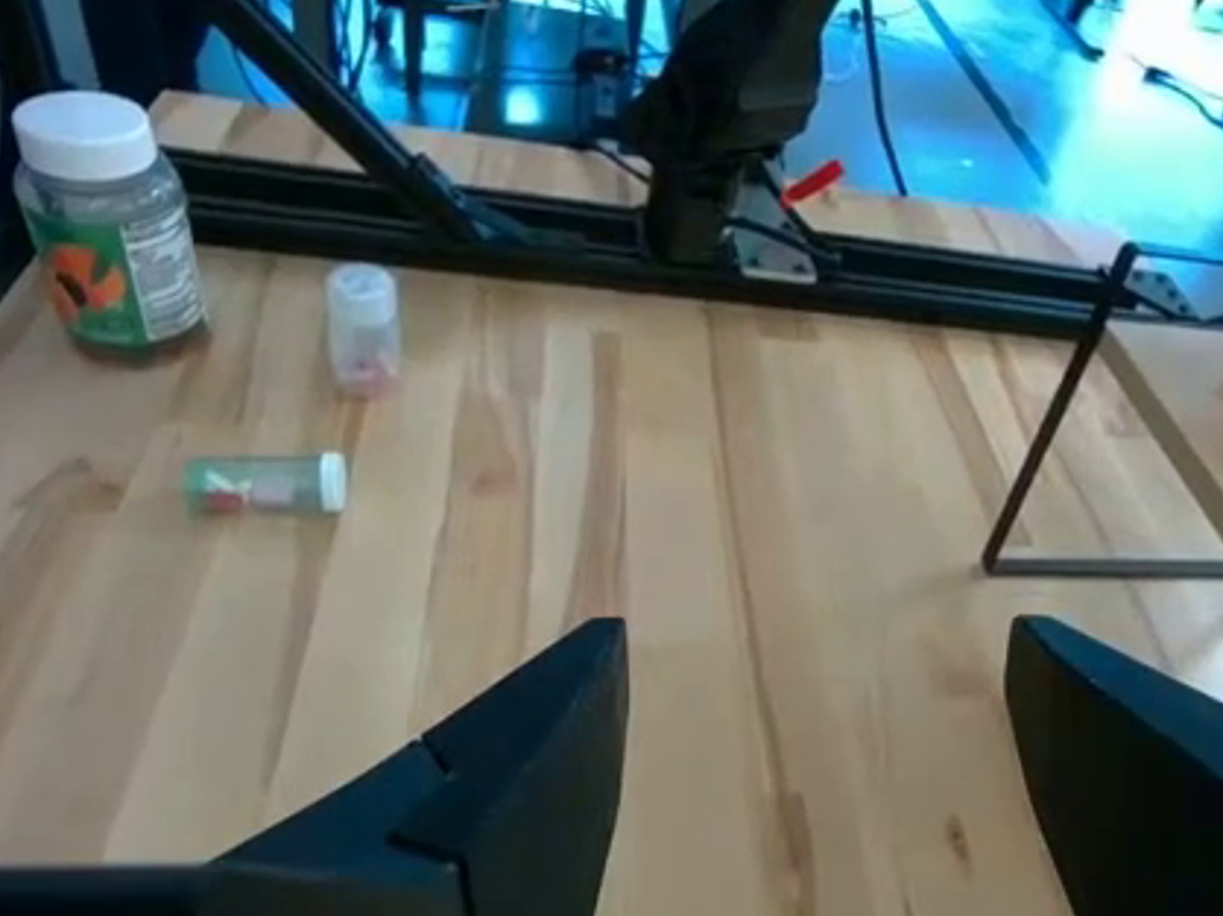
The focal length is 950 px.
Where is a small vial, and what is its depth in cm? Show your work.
Pixel: (235, 484)
Edges: (185, 482), (346, 482)
Span in the image = 346 - 185 = 161 px
Real span ≈ 6.6 cm
Distance = focal length · real span / span in the image = 950 · 6.6 / 161 = 38.9 cm
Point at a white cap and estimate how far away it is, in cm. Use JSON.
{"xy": [86, 130], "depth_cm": 39.9}
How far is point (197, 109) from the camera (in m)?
0.640
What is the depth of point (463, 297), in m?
0.564
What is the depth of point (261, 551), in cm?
40.6
